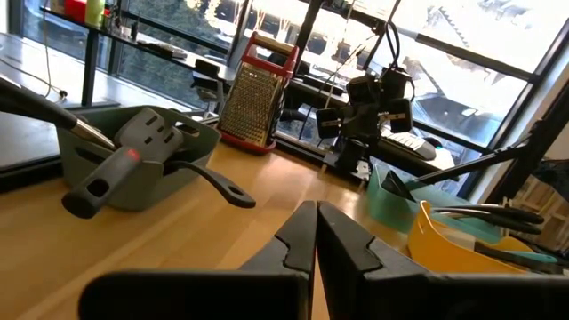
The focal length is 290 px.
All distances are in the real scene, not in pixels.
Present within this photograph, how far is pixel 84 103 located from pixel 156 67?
98.5cm

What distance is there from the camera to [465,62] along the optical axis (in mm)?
3177

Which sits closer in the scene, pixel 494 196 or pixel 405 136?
pixel 494 196

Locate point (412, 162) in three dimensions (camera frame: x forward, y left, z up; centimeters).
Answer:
(99.8, -43.4, 0.3)

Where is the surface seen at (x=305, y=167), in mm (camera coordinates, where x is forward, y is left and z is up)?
(733, -46, -11)

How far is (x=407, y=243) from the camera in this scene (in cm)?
53.1

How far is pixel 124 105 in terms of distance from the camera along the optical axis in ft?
10.304

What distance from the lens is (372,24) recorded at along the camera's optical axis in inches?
49.28

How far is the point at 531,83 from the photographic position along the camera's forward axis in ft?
9.951

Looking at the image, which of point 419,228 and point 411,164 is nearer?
point 419,228

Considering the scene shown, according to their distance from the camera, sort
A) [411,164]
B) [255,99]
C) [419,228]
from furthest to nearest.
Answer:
[411,164] → [255,99] → [419,228]

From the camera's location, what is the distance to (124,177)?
244mm

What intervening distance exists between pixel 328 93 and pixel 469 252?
88.9 cm

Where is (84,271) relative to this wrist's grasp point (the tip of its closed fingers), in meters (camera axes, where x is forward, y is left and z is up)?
(0.152, 0.197, -0.081)

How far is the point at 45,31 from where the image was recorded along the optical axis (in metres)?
3.645

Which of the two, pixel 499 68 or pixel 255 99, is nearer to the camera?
pixel 255 99

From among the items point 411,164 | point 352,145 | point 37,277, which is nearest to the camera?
point 37,277

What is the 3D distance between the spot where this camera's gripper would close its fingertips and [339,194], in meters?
0.553

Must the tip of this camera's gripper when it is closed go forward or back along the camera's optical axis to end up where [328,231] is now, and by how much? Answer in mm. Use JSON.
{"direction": "back", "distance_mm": 27}

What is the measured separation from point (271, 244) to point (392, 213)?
1.800ft

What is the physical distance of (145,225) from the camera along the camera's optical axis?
0.345 meters

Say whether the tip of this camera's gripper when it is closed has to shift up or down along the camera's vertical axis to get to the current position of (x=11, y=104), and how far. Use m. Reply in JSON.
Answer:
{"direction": "up", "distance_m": 0.068}

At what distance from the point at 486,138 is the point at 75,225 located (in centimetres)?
395.8

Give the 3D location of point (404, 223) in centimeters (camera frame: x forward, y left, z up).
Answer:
(56.8, -23.1, -12.0)

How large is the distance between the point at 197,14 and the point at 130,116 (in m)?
3.543

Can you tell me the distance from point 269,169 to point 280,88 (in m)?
0.186

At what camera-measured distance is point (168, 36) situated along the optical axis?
3.568m
